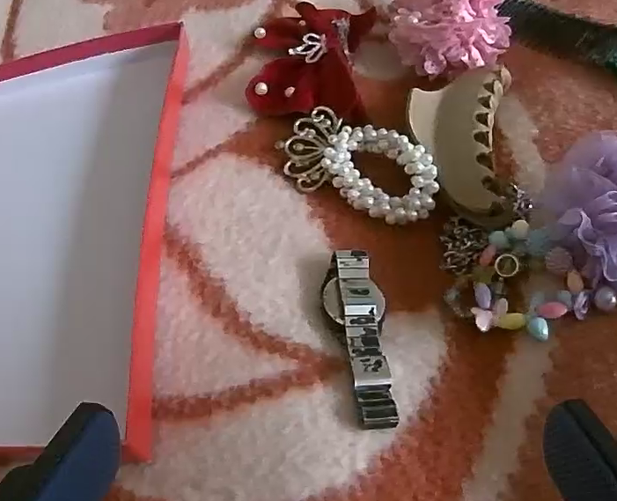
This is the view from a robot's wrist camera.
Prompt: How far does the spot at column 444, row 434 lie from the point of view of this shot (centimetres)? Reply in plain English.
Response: The spot at column 444, row 434 lies at roughly 21.1 centimetres from the camera.

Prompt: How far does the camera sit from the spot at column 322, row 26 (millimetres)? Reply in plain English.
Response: In this image, the depth of the spot at column 322, row 26 is roughly 343 millimetres.

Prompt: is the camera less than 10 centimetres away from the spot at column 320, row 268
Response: No.

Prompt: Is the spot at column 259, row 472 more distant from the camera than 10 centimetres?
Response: Yes.

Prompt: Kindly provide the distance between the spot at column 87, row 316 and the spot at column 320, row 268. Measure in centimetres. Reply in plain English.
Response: Measured point to point, the spot at column 87, row 316 and the spot at column 320, row 268 are 11.8 centimetres apart.

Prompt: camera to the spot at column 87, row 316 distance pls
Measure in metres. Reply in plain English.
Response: The z-distance from the camera to the spot at column 87, row 316 is 0.255 metres.

